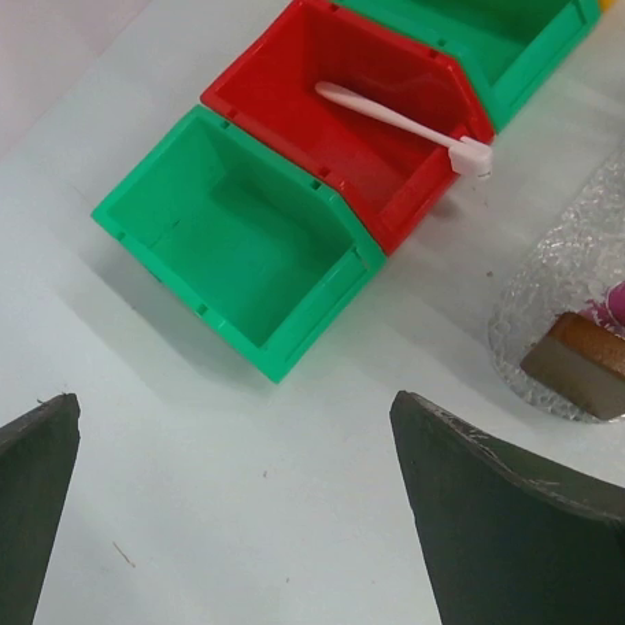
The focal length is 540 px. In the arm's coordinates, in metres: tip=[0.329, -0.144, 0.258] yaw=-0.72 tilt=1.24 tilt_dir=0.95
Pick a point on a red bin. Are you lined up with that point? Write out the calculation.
Red bin: at (389, 174)
Where the gripper would land if lowered vertically: (339, 471)
Error right in the picture ~ 0.056 m
Error up in the picture ~ 0.227 m
Picture right, in the arm's axes = (cos(yaw), sin(yaw)) = (cos(-0.72), sin(-0.72)) = (0.752, -0.659)
Picture up, in the arm's axes = (-sin(yaw), cos(yaw)) = (0.659, 0.752)
Move = error right * picture right + error up * picture up = 0.056 * (0.752, -0.659) + 0.227 * (0.659, 0.752) = (0.192, 0.134) m
Target = tip + move = (0.329, -0.144) + (0.192, 0.134) = (0.521, -0.010) m
Distance to move = sqrt(0.192**2 + 0.134**2) = 0.234 m
Lined up (within 0.02 m)? 0.234 >= 0.02, so no
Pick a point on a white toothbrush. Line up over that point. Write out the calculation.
White toothbrush: at (472, 156)
Where the gripper would land if lowered vertically: (339, 471)
Error right in the picture ~ 0.108 m
Error up in the picture ~ 0.193 m
Picture right, in the arm's axes = (cos(yaw), sin(yaw)) = (cos(-0.72), sin(-0.72)) = (0.752, -0.659)
Picture up, in the arm's axes = (-sin(yaw), cos(yaw)) = (0.659, 0.752)
Move = error right * picture right + error up * picture up = 0.108 * (0.752, -0.659) + 0.193 * (0.659, 0.752) = (0.208, 0.074) m
Target = tip + move = (0.329, -0.144) + (0.208, 0.074) = (0.537, -0.070) m
Distance to move = sqrt(0.208**2 + 0.074**2) = 0.221 m
Lined up already (within 0.02 m)? 0.221 >= 0.02, so no
